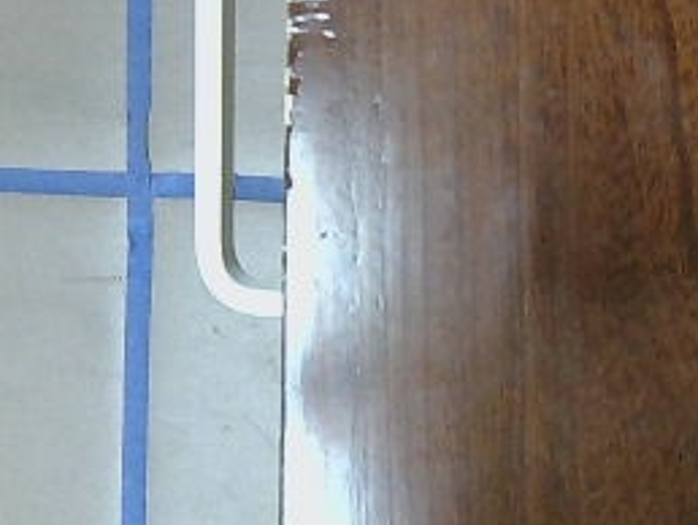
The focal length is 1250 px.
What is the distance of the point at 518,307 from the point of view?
0.943 feet

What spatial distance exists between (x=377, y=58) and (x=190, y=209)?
242 mm

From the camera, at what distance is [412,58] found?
282 mm

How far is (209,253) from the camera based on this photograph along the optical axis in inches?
13.90

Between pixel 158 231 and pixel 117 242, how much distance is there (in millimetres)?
17

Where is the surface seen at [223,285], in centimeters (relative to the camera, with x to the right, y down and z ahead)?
(-3.4, 0.6, 35.1)

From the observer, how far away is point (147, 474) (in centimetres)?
53.3

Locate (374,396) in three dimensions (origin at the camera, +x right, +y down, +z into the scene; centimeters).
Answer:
(0.6, 3.1, 29.5)

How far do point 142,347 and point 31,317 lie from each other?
46mm

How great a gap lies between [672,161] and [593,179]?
0.018 metres

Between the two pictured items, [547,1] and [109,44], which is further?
[109,44]

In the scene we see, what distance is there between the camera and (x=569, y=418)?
290 mm

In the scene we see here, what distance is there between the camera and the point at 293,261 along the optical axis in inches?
11.53

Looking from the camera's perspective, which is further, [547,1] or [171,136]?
[171,136]

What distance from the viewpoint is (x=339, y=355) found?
0.295 m

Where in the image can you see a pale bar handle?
(212,17)

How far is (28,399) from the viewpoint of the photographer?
0.536 meters
